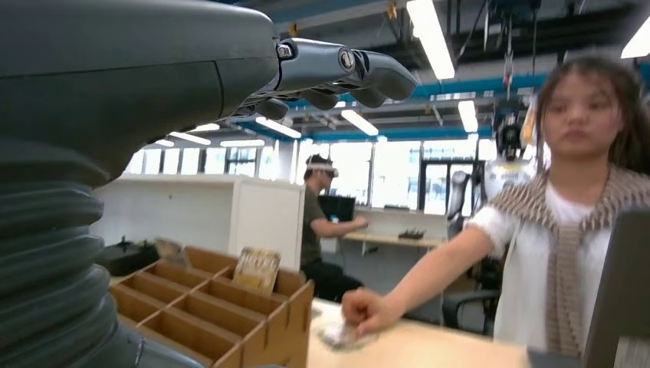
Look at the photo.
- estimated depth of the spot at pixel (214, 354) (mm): 223
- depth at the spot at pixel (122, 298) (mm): 288
